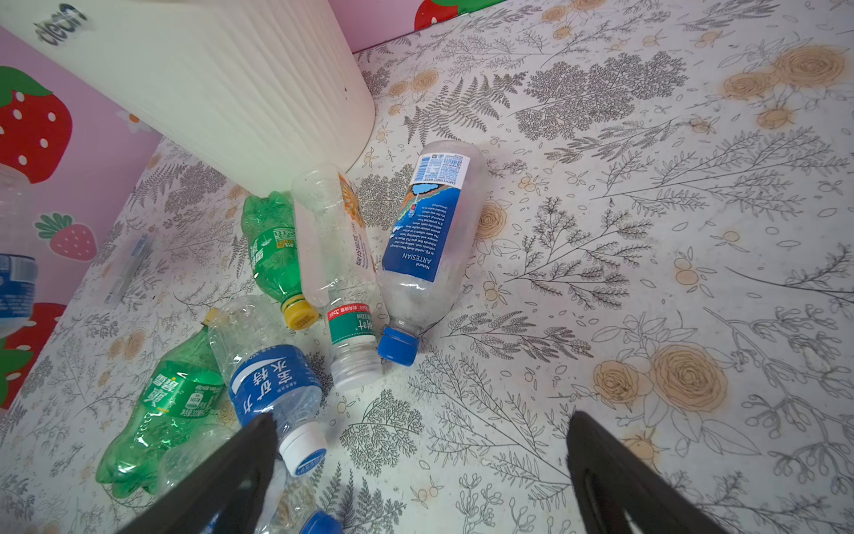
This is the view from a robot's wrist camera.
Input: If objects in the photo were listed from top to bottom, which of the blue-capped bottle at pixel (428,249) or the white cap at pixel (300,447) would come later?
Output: The white cap.
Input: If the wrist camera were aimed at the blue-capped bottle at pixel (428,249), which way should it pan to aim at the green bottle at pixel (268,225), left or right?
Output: Left.
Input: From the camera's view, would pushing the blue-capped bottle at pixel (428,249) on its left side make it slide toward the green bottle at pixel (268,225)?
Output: No.
